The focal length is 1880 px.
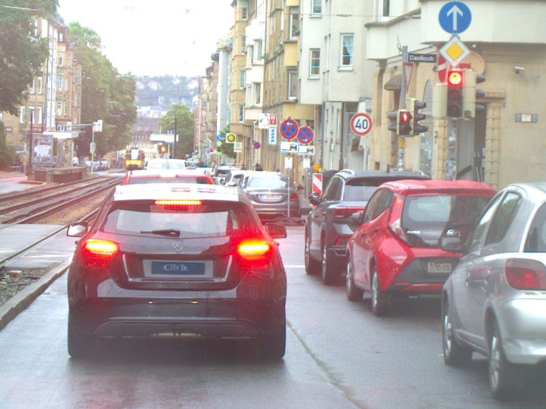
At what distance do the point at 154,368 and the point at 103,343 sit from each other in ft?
1.92

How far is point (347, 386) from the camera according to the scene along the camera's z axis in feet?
43.4

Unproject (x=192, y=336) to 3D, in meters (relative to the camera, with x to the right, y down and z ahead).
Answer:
(-0.63, 1.03, 14.66)

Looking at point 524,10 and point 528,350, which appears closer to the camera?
point 528,350

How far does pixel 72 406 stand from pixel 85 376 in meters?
2.16

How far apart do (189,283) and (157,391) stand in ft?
6.37

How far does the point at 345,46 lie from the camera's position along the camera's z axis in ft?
230

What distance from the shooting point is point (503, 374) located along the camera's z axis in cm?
1241

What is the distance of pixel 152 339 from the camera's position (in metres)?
14.5

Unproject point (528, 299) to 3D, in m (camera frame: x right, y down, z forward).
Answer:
(1.68, 0.62, 12.45)

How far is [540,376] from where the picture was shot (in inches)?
491

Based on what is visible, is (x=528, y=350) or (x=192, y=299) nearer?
(x=528, y=350)

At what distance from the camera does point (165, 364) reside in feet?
47.7

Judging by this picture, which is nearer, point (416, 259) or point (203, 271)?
point (203, 271)

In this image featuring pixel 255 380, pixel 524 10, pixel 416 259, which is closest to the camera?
pixel 255 380

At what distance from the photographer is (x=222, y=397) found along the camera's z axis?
12.3 metres

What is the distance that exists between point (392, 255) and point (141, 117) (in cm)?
608

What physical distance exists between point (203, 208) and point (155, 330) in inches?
40.2

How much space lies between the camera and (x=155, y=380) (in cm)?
1389

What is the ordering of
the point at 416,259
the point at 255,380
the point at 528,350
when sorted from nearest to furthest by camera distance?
the point at 528,350
the point at 255,380
the point at 416,259

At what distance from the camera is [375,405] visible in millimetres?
12382

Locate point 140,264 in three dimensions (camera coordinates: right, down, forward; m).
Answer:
(-1.03, 0.46, 14.58)

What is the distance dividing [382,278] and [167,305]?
6.38m
